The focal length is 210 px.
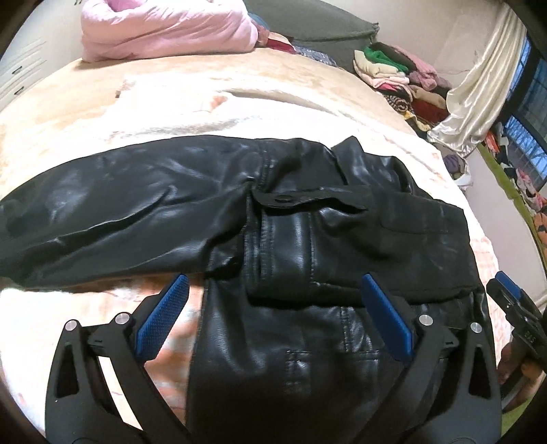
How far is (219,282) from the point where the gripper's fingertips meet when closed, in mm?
43

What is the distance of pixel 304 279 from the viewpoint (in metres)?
0.151

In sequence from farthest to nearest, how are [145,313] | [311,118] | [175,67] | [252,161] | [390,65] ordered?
[390,65]
[175,67]
[311,118]
[252,161]
[145,313]

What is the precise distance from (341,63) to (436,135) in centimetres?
103.0

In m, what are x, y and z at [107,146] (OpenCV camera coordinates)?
(-0.218, -0.096, 0.202)

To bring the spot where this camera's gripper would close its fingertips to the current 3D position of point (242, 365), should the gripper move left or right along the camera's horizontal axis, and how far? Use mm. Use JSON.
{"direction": "left", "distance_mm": 20}

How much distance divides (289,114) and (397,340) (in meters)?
0.417

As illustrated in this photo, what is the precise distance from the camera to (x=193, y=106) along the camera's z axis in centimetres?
29.3

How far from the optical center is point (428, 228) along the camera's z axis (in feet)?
0.820

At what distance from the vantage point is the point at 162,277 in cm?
14.0

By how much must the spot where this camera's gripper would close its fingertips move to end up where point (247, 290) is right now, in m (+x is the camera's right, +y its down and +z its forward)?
(-0.019, 0.019, 0.021)

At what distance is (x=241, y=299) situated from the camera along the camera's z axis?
14.9cm

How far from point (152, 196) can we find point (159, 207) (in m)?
0.015

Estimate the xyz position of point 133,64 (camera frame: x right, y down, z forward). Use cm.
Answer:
(-48.5, -53.9, 45.9)

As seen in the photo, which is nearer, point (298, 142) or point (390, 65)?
point (298, 142)

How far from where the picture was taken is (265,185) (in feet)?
0.674

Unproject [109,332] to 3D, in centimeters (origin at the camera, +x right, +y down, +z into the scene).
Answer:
(-6.0, 4.2, 5.1)

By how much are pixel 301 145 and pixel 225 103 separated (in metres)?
0.185

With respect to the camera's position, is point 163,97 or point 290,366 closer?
point 290,366

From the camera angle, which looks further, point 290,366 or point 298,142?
point 298,142

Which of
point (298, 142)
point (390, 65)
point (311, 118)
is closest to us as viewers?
point (298, 142)

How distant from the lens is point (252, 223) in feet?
0.589

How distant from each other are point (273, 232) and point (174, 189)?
9.6cm

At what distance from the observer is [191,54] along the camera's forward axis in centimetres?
60.7

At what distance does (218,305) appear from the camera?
5.22 inches

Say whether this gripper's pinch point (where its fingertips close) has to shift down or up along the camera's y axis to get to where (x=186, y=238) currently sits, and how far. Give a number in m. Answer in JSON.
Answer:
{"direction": "up", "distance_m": 0.021}

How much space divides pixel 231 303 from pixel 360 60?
1.968 metres
